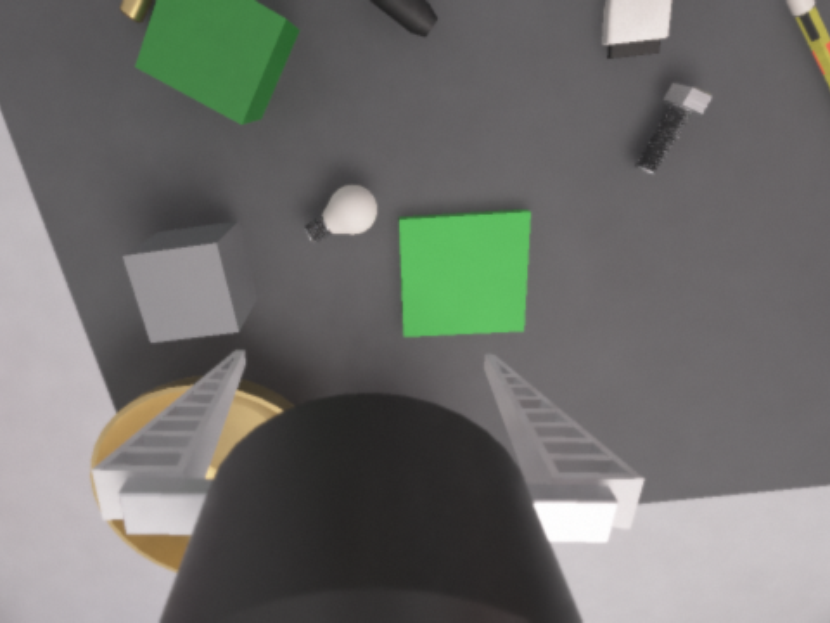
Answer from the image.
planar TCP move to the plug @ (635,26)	Right 12.8 centimetres, up 11.2 centimetres.
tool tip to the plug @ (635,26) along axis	12.3 centimetres.
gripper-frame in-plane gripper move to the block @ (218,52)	Left 6.2 centimetres, up 9.9 centimetres.
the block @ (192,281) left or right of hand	Left.
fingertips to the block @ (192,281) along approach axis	8.7 centimetres.
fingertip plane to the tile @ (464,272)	12.4 centimetres.
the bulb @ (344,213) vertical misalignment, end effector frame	Up 2.6 centimetres.
